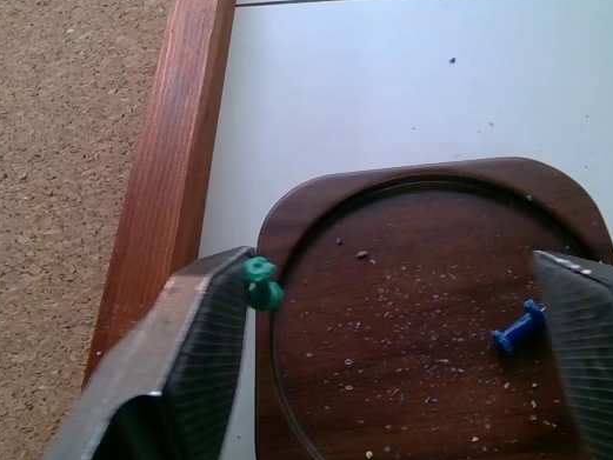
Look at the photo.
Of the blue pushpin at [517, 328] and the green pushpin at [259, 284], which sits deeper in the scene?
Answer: The blue pushpin, it's more distant.
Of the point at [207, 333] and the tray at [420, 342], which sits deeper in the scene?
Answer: The tray at [420, 342], it's more distant.
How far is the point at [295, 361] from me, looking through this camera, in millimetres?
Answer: About 128 millimetres.
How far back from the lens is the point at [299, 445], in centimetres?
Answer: That's 11.1 centimetres.
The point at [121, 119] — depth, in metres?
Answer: Its depth is about 0.172 metres.
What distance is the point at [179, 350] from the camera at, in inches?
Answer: Its depth is about 2.5 inches.
